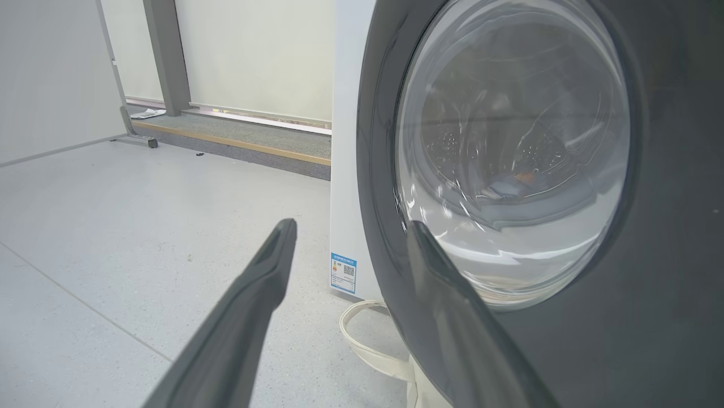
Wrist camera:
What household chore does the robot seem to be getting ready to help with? doing the laundry
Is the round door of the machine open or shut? The round door looks shut.
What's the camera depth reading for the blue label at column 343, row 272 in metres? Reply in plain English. The estimated depth of the blue label at column 343, row 272 from the camera is 0.72 m.
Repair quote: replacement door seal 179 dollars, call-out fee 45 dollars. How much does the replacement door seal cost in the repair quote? The replacement door seal costs 179 dollars.
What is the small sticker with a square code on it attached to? the white side of the washing machine
